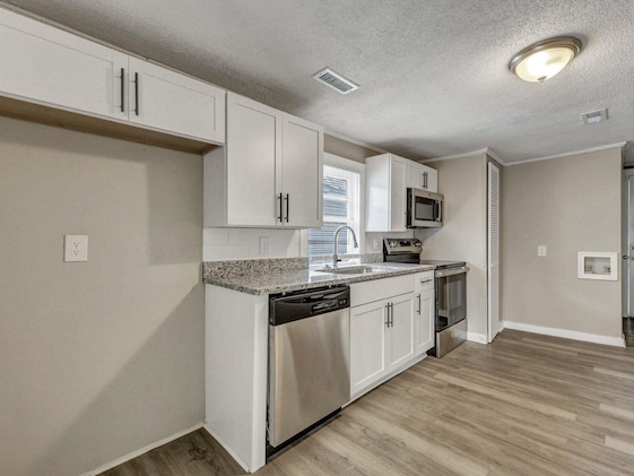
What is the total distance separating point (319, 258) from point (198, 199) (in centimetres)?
127

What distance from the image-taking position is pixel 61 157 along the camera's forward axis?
5.41 feet

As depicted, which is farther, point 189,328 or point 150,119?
point 189,328

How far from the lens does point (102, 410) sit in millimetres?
1769

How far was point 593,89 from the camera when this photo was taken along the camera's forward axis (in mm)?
2155

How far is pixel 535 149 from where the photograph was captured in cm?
366

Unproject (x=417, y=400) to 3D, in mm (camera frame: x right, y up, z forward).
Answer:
(769, -1237, 2377)

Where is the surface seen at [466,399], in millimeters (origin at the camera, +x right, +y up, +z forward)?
(1141, -1232, 2370)

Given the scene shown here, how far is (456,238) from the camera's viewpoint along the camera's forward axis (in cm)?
387

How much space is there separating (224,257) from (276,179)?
2.15ft

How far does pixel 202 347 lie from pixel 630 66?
10.5ft

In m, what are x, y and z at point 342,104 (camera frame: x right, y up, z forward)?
(0.21, 1.03, 2.46)

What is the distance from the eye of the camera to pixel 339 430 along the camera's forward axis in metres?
2.04

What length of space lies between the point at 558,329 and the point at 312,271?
3467 millimetres

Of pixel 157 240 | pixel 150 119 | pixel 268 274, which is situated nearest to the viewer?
pixel 150 119

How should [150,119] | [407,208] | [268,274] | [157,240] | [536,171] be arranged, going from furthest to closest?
1. [536,171]
2. [407,208]
3. [268,274]
4. [157,240]
5. [150,119]

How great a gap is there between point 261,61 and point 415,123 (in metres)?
1.55

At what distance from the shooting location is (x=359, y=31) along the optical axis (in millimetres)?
1602

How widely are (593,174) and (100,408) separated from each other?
5.14 metres

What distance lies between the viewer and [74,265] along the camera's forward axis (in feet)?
5.52

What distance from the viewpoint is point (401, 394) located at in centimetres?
249

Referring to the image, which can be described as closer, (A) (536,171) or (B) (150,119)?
(B) (150,119)
